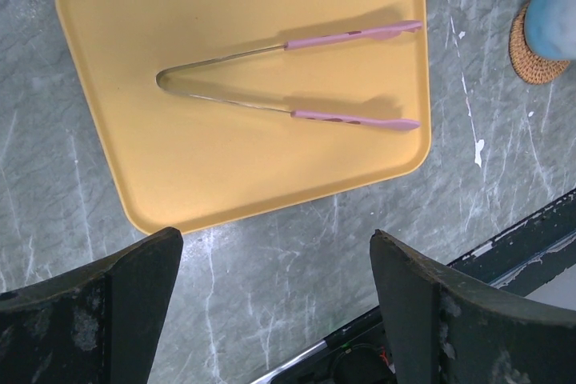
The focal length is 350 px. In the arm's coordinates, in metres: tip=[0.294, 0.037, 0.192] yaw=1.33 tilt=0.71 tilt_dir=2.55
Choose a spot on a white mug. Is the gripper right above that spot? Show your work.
White mug: pixel (574, 28)
Spot straight below the gripper: (227, 169)
Gap right in the picture ≈ 0.319 m
Gap up in the picture ≈ 0.132 m
Picture right, in the arm's axes = (cos(yaw), sin(yaw)) = (cos(1.33), sin(1.33)) = (0.238, 0.971)
Picture up, in the arm's axes = (-sin(yaw), cos(yaw)) = (-0.971, 0.238)
Move = gap right × picture right + gap up × picture up = 0.319 × (0.238, 0.971) + 0.132 × (-0.971, 0.238) = (-0.052, 0.341) m
Target = tip + move = (0.294, 0.037) + (-0.052, 0.341) = (0.242, 0.378) m
Distance to move = √((-0.052)² + 0.341²) = 0.345 m
Lined up (within 0.02 m)? 0.345 ≥ 0.02, so no
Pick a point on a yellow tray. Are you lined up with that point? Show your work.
Yellow tray: pixel (217, 163)
Spot straight below the gripper: (227, 169)
Gap right in the picture ≈ -0.009 m
Gap up in the picture ≈ 0.006 m
Picture right, in the arm's axes = (cos(yaw), sin(yaw)) = (cos(1.33), sin(1.33)) = (0.238, 0.971)
Picture up, in the arm's axes = (-sin(yaw), cos(yaw)) = (-0.971, 0.238)
Move = gap right × picture right + gap up × picture up = -0.009 × (0.238, 0.971) + 0.006 × (-0.971, 0.238) = (-0.008, -0.007) m
Target = tip + move = (0.294, 0.037) + (-0.008, -0.007) = (0.286, 0.030) m
Distance to move = √((-0.008)² + (-0.007)²) = 0.011 m
Lined up (within 0.02 m)? 0.011 < 0.02, so yes
